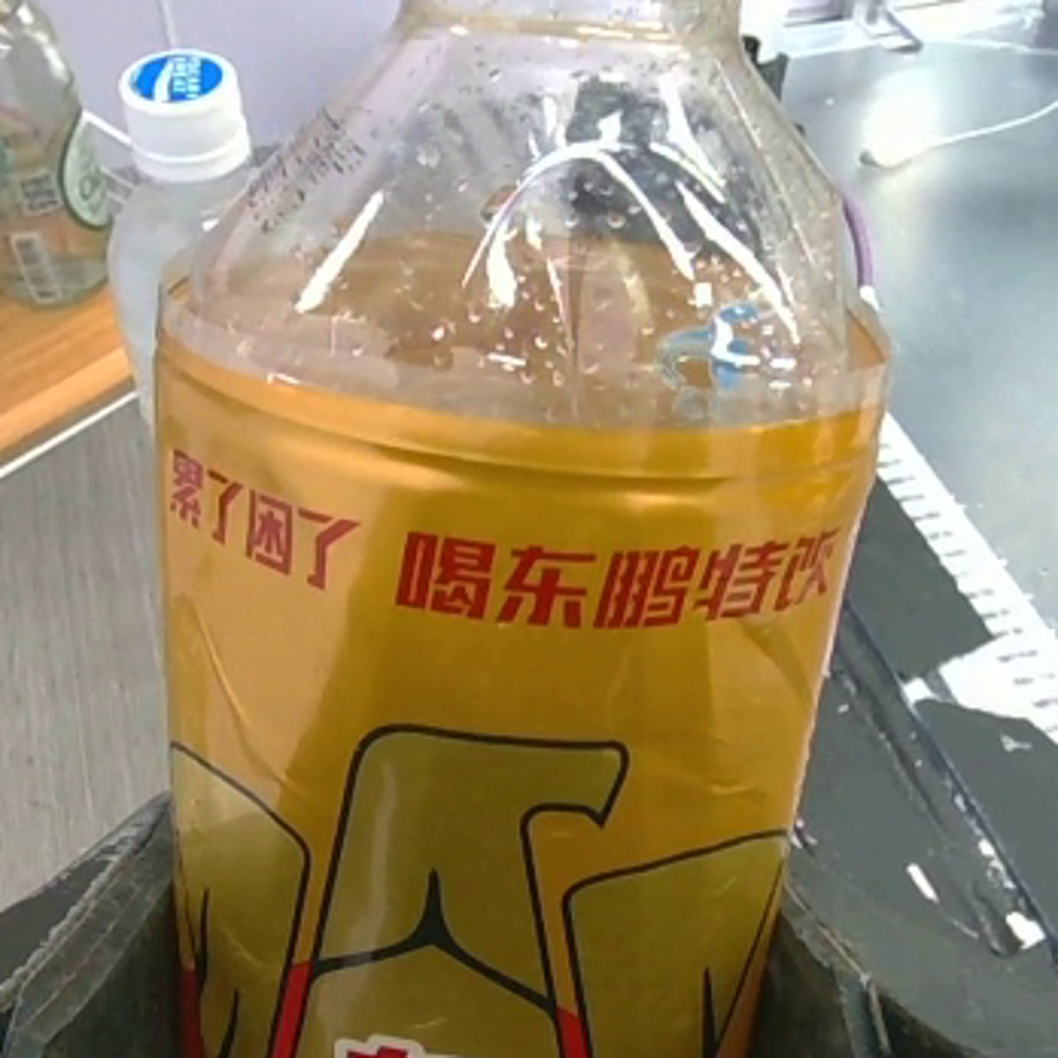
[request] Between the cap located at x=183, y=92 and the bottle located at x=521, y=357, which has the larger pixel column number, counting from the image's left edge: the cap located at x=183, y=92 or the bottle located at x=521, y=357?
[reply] the bottle
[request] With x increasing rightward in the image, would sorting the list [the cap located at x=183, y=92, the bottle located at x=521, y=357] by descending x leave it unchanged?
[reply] no
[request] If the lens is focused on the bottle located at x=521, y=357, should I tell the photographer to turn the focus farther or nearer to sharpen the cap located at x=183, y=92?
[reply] farther
